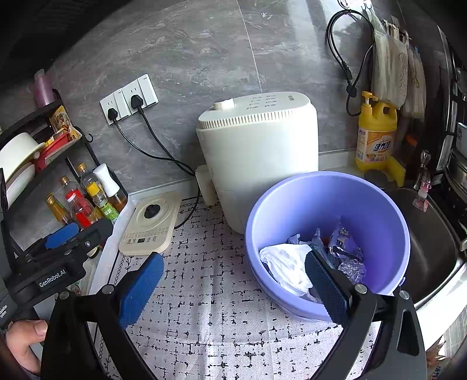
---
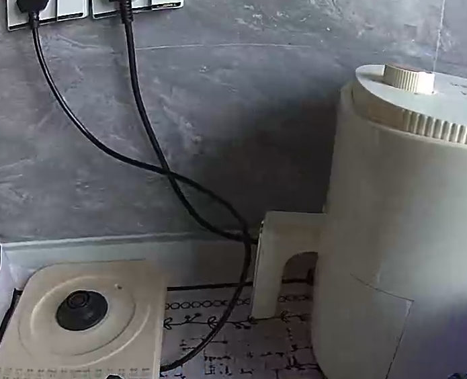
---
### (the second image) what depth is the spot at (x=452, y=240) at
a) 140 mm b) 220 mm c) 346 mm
b)

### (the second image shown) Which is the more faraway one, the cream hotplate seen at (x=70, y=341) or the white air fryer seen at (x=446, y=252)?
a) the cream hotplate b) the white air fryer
a)

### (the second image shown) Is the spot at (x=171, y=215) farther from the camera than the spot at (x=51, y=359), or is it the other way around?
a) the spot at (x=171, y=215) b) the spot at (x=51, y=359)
a)

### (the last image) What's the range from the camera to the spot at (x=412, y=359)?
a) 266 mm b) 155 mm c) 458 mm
a)

